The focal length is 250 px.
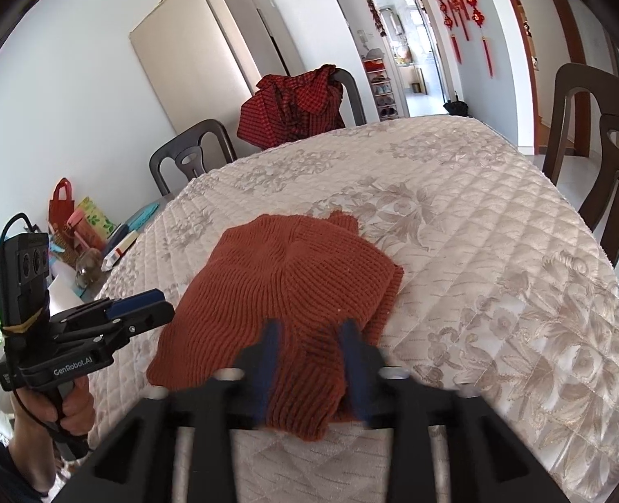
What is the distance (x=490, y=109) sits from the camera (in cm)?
183.5

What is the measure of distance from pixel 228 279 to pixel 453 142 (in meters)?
0.384

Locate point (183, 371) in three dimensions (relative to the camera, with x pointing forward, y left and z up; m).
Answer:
(0.144, 0.087, -0.081)

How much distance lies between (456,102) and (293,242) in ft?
11.072

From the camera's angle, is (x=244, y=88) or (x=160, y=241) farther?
(x=244, y=88)

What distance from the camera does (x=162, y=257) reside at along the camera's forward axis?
1.263 feet

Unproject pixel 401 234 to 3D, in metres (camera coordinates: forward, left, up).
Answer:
(0.221, -0.085, 0.016)

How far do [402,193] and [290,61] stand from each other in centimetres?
151.5

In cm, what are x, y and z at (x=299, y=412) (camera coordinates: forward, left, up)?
(10.3, 0.5, -7.6)

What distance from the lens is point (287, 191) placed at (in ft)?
1.245

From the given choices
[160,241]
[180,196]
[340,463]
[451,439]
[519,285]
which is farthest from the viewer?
[180,196]

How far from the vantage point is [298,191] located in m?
0.365

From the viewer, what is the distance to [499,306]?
0.133 metres

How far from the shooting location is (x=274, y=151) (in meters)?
0.612

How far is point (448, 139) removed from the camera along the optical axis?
35.0cm

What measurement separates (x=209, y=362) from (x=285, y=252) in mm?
104

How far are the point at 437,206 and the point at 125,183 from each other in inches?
45.30

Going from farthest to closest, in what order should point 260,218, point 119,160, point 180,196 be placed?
point 119,160
point 180,196
point 260,218

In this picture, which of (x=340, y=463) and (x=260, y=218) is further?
(x=260, y=218)

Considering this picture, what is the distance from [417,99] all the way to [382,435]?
462.9cm

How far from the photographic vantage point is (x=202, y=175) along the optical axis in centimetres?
71.3

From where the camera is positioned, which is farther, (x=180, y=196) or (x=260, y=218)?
(x=180, y=196)

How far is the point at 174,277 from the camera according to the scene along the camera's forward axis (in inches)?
12.39
